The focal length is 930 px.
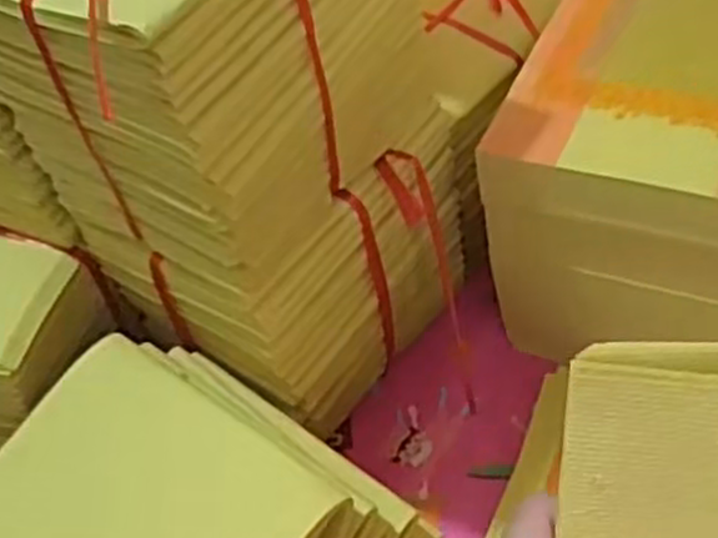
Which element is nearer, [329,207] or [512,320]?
[329,207]

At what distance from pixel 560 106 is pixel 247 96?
18.5 cm

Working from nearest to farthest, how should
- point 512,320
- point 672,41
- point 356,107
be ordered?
point 356,107 < point 672,41 < point 512,320

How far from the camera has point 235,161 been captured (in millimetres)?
387

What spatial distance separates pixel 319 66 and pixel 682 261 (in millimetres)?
208

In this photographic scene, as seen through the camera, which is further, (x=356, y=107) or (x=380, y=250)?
(x=380, y=250)

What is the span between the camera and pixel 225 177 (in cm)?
38.6

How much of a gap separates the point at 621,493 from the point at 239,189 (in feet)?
0.677

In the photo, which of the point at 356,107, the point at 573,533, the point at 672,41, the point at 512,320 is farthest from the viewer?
the point at 512,320

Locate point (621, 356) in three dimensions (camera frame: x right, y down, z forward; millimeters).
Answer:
(74, 24, 251)

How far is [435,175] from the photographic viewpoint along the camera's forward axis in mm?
535

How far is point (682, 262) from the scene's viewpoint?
0.466 meters

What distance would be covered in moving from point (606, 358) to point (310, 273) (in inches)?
9.42

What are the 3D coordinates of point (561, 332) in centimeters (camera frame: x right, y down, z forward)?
(12.2, 3.8, 54.6)

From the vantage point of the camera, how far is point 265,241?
42.9 centimetres

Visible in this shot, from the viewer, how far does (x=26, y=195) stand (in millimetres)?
486

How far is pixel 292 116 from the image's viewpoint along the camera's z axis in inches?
16.09

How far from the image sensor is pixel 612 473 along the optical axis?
25.8 centimetres

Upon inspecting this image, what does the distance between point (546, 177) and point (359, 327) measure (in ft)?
0.450

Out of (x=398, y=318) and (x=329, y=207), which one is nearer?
(x=329, y=207)

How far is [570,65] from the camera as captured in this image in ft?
1.681

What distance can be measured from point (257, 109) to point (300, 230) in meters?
0.077

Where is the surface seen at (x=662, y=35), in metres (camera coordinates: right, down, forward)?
(0.173, -0.133, 0.514)
